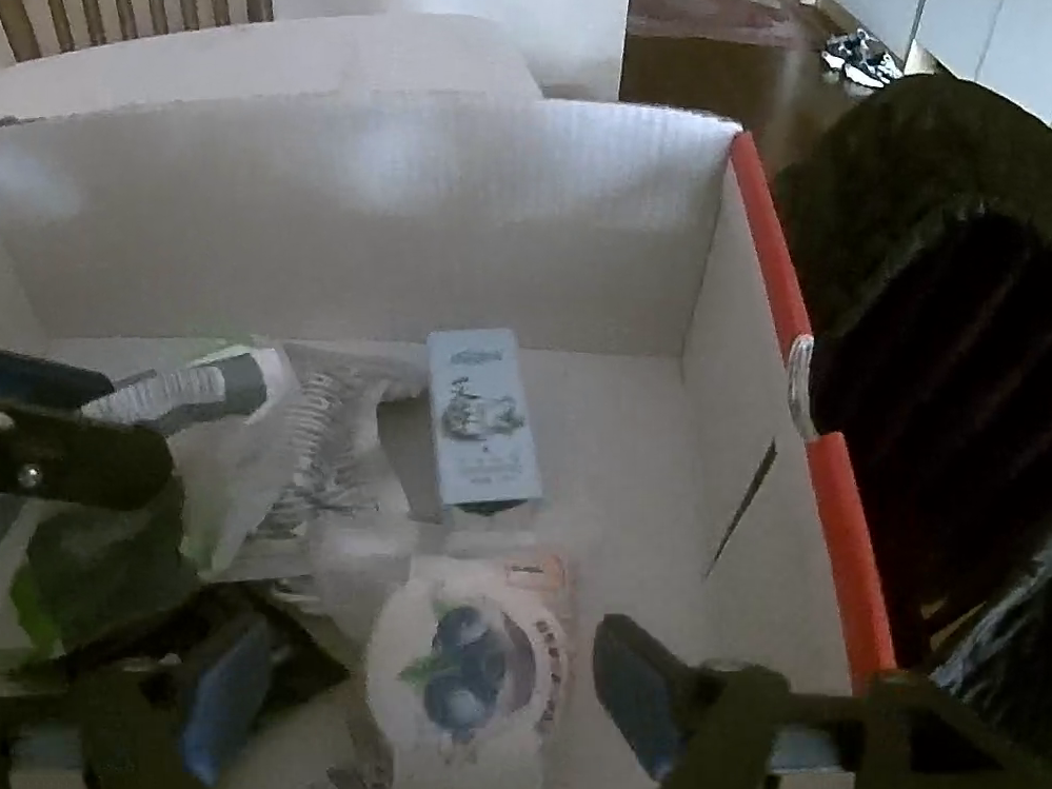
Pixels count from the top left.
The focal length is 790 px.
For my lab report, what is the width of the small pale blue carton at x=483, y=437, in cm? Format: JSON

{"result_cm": 3.0}

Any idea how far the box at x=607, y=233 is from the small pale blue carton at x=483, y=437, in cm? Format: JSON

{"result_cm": 8.7}

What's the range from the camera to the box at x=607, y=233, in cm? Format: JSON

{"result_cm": 25.9}

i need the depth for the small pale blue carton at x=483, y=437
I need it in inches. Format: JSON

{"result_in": 9.2}

